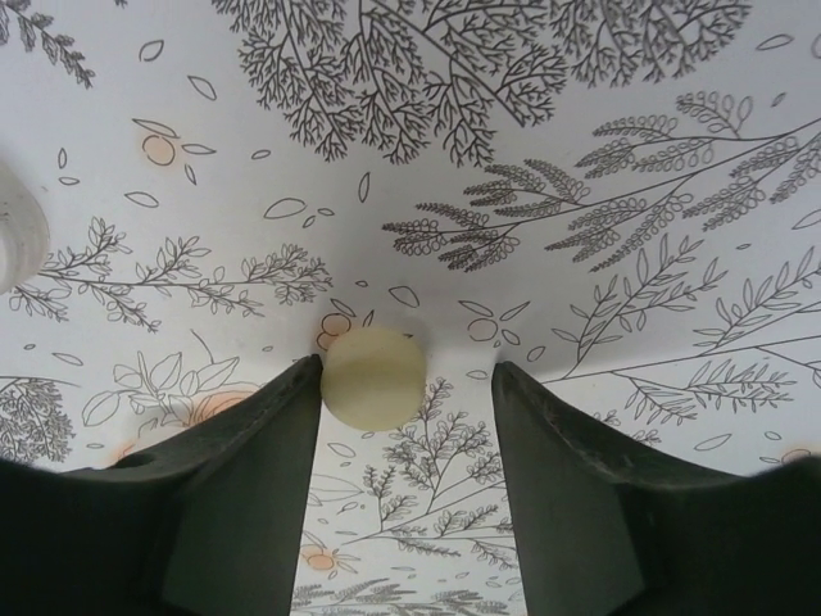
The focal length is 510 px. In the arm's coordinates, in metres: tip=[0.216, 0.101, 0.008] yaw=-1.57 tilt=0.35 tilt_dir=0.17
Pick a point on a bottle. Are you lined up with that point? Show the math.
Bottle: pixel (23, 227)
Going straight down, the gripper lands at: (407, 370)
Gap right in the image ≈ -0.096 m
Gap up in the image ≈ 0.045 m
Image right, in the arm's axes = (cos(yaw), sin(yaw)) = (cos(-1.57), sin(-1.57)) = (0.001, -1.000)
Image up, in the arm's axes = (-sin(yaw), cos(yaw)) = (1.000, 0.001)
Move = gap right × image right + gap up × image up = -0.096 × (0.001, -1.000) + 0.045 × (1.000, 0.001) = (0.045, 0.096) m
New position = tip + move = (0.216, 0.101) + (0.045, 0.096) = (0.261, 0.197) m
Distance to move = √(0.045² + 0.096²) = 0.106 m
Lined up (within 0.02 m)? 0.106 ≥ 0.02, so no
